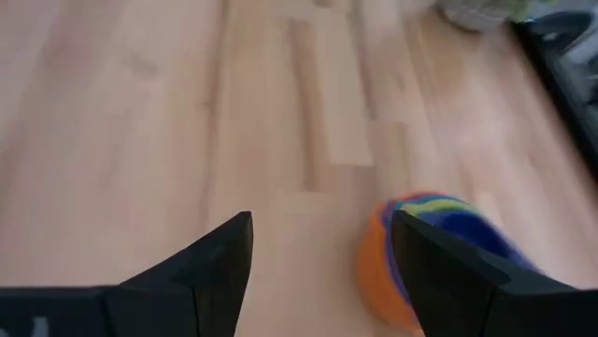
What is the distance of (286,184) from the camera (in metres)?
0.234

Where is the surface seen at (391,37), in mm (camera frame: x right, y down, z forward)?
(112, -154, 349)

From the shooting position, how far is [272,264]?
20.4cm

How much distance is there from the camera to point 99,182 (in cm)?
20.2

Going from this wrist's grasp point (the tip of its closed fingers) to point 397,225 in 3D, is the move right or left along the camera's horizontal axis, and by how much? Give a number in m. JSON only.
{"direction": "right", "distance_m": 0.023}

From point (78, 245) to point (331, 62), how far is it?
0.262 meters

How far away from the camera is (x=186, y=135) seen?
23.3cm

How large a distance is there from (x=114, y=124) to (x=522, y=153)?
384 mm

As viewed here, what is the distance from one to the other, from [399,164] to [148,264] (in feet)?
0.693

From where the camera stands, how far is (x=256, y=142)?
0.802 ft

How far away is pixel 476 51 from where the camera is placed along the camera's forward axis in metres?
0.378

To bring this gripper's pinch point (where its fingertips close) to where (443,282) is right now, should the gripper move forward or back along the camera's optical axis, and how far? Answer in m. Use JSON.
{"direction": "back", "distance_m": 0.035}

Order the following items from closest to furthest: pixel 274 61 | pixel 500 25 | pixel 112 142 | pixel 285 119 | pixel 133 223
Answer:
pixel 133 223, pixel 112 142, pixel 285 119, pixel 274 61, pixel 500 25

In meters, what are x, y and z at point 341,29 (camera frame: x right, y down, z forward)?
(0.051, -0.157, 0.335)

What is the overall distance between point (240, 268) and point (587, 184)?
0.395 metres

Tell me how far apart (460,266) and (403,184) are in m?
0.199

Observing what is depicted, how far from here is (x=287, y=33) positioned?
0.312 m

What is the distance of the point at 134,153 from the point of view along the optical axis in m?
0.217

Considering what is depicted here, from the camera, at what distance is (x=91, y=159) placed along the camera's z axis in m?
0.208

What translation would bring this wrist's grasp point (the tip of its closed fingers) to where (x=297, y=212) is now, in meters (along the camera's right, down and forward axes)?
(-0.009, 0.013, 0.116)

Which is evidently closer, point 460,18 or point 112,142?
point 112,142

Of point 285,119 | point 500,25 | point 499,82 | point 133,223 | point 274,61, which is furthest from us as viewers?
point 500,25

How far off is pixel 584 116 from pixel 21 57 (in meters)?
0.555

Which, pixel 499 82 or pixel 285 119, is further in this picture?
pixel 499 82

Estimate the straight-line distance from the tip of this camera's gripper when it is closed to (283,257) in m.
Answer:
0.109

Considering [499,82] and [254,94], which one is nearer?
[254,94]

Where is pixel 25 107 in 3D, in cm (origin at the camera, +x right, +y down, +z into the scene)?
(-19.3, -4.5, 21.3)
